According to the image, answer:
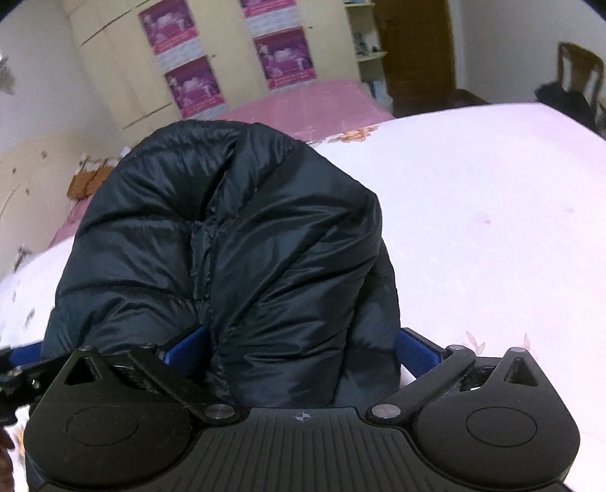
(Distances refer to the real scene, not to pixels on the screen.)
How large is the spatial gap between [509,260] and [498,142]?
24.7 cm

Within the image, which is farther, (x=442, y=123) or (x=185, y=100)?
(x=185, y=100)

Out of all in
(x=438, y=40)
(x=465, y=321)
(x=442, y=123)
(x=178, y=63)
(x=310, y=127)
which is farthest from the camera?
(x=438, y=40)

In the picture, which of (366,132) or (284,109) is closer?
(366,132)

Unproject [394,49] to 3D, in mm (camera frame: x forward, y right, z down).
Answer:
(2033, 863, -2001)

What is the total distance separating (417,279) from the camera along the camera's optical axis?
0.769 ft

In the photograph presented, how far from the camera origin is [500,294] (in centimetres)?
19.8

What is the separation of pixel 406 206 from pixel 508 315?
164 mm

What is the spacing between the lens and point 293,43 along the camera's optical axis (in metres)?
1.660

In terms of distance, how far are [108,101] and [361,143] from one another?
242.5 cm

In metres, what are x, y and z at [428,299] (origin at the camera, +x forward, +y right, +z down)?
(0.218, 0.104, 0.033)

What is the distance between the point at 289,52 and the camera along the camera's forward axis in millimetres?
1711

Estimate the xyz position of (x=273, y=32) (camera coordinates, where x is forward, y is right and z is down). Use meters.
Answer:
(1.571, -0.218, -1.672)

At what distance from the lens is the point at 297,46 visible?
1677 mm

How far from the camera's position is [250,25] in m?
1.503

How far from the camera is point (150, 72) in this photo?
1618 millimetres

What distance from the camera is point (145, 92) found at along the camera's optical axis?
1.725 metres

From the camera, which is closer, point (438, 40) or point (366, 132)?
point (366, 132)

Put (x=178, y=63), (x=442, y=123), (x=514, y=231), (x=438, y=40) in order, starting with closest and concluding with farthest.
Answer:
(x=514, y=231) → (x=442, y=123) → (x=178, y=63) → (x=438, y=40)

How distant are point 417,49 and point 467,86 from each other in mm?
732

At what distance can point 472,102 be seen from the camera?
2.188 m

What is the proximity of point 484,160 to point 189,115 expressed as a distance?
7.485 ft

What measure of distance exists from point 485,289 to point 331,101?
1355 millimetres
